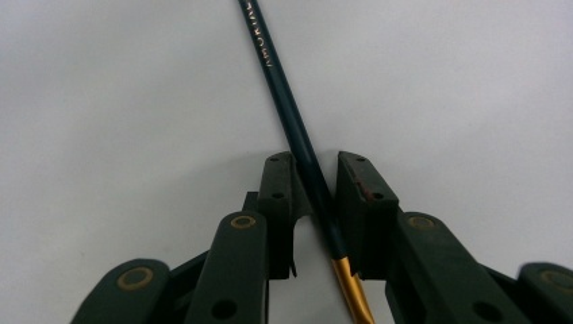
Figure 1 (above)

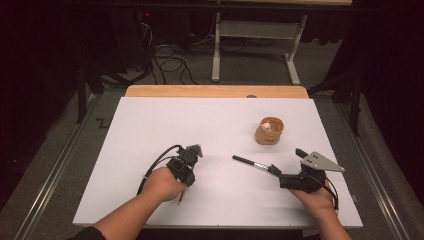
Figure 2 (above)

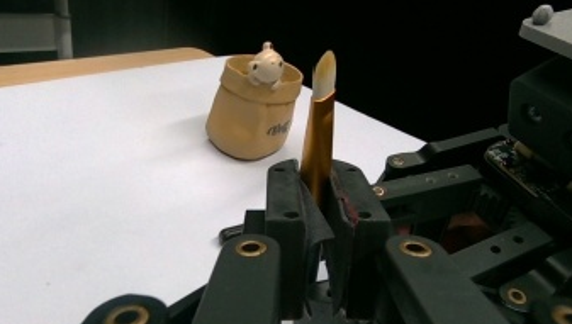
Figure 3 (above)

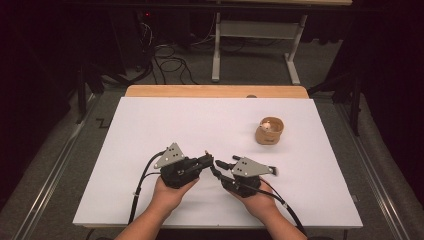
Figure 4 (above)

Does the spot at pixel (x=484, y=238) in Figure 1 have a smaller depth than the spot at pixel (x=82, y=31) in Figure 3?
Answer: yep
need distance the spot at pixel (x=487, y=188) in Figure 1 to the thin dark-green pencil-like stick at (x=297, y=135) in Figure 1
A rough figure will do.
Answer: around 3 inches
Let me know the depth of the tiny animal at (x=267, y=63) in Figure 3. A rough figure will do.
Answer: around 12 inches
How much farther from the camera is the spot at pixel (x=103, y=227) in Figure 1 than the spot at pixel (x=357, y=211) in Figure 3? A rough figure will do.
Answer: 1 inch
